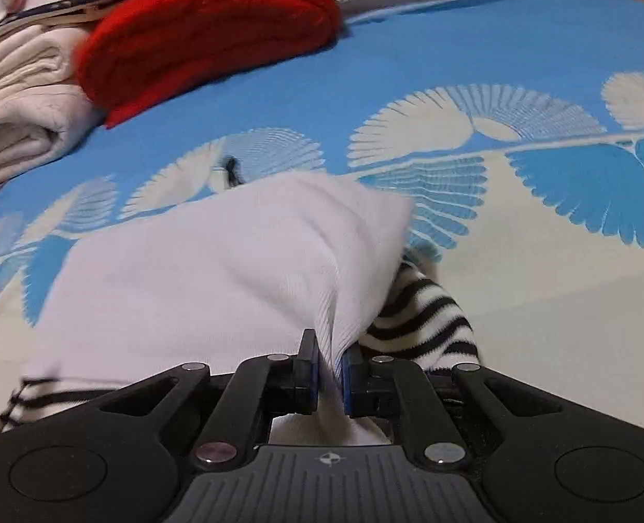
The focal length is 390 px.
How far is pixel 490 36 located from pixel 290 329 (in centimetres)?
62.0

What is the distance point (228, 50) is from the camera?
667mm

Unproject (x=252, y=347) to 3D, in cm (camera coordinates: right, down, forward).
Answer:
(-2.9, 3.6, 15.8)

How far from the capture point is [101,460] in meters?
0.050

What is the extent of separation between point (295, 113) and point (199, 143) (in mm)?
148

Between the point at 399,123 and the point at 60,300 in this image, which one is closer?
the point at 60,300

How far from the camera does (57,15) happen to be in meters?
0.623

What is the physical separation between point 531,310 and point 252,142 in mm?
381

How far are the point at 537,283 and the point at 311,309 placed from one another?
0.156 meters

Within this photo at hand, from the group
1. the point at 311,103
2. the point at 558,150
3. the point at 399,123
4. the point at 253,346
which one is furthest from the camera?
the point at 311,103

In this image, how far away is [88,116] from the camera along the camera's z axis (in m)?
0.757

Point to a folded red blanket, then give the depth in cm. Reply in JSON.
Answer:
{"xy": [215, 36], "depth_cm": 63.7}

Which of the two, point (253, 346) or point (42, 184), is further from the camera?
point (42, 184)

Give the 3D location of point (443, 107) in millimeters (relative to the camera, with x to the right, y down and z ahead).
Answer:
(137, -173, 399)

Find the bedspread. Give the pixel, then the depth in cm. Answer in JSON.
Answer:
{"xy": [568, 264], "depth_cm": 22.2}

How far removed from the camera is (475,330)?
21.6cm

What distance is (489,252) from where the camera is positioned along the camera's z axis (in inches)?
9.85

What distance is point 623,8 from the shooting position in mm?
529

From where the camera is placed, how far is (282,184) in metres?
0.206

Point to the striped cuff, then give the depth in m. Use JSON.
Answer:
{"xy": [417, 315], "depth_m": 0.184}
